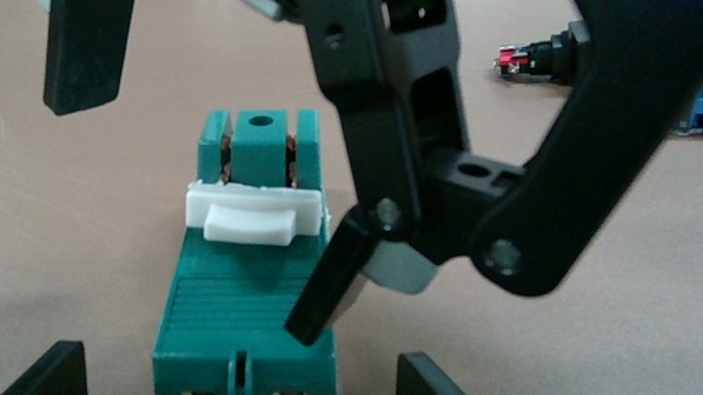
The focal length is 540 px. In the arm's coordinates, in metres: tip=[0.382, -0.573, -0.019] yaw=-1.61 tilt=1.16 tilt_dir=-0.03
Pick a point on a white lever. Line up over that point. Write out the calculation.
White lever: at (249, 220)
Spot straight below the gripper: (245, 371)
Gap right in the picture ≈ 0.004 m
Gap up in the picture ≈ 0.002 m
Picture right, in the arm's axes = (cos(yaw), sin(yaw)) = (cos(-1.61), sin(-1.61)) = (-0.039, -0.999)
Picture up, in the arm's axes = (-sin(yaw), cos(yaw)) = (0.999, -0.039)
Move = gap right × picture right + gap up × picture up = 0.004 × (-0.039, -0.999) + 0.002 × (0.999, -0.039) = (0.002, -0.004) m
New position = tip + move = (0.382, -0.573) + (0.002, -0.004) = (0.384, -0.577) m
Distance to move = √(0.002² + (-0.004)²) = 0.004 m
Lined up before moving (within 0.02 m)? 0.004 < 0.02, so yes
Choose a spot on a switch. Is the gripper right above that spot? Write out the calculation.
Switch: at (245, 308)
Spot straight below the gripper: (245, 371)
Gap right in the picture ≈ 0.003 m
Gap up in the picture ≈ -0.015 m, after correcting for the viewing angle (in raw pixels, the point is above the landing spot)
Picture right, in the arm's axes = (cos(yaw), sin(yaw)) = (cos(-1.61), sin(-1.61)) = (-0.039, -0.999)
Picture up, in the arm's axes = (-sin(yaw), cos(yaw)) = (0.999, -0.039)
Move = gap right × picture right + gap up × picture up = 0.003 × (-0.039, -0.999) + (-0.015) × (0.999, -0.039) = (-0.015, -0.002) m
New position = tip + move = (0.382, -0.573) + (-0.015, -0.002) = (0.367, -0.575) m
Distance to move = √((-0.015)² + (-0.002)²) = 0.015 m
Lined up (within 0.02 m)? 0.015 < 0.02, so yes
